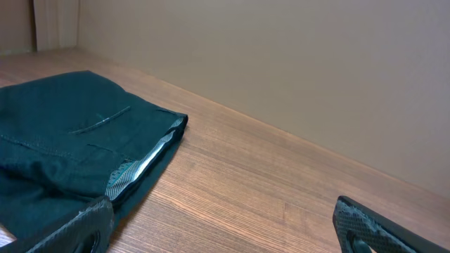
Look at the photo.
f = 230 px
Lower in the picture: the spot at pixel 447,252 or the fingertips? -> The spot at pixel 447,252
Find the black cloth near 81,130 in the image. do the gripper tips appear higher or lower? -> Lower
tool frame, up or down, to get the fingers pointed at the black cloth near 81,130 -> Down
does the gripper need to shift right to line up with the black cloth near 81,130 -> No
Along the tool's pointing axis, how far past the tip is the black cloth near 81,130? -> 218mm
